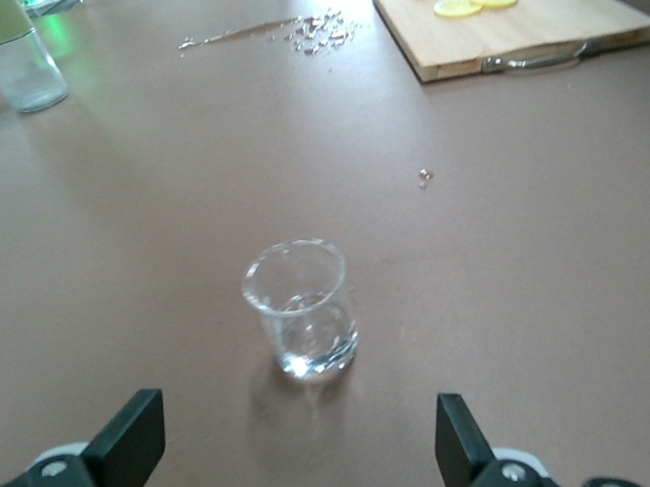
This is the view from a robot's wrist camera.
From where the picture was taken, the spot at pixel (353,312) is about 0.265 metres away.
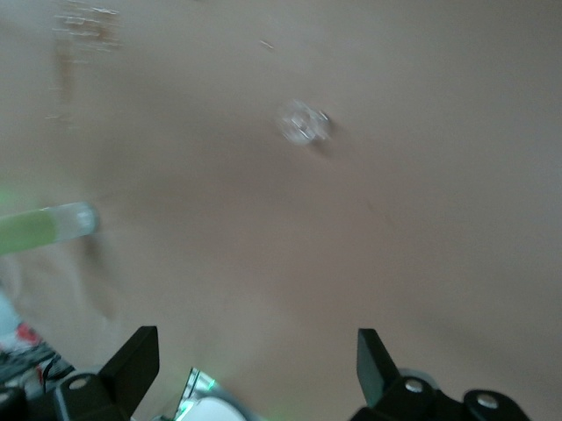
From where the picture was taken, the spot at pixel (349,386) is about 0.542 metres away.
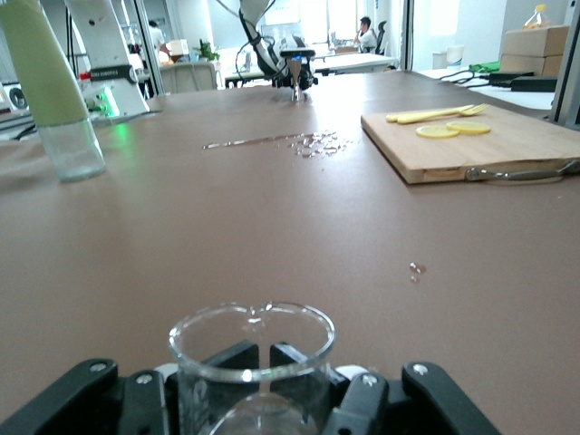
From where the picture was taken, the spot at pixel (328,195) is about 0.377 metres away.
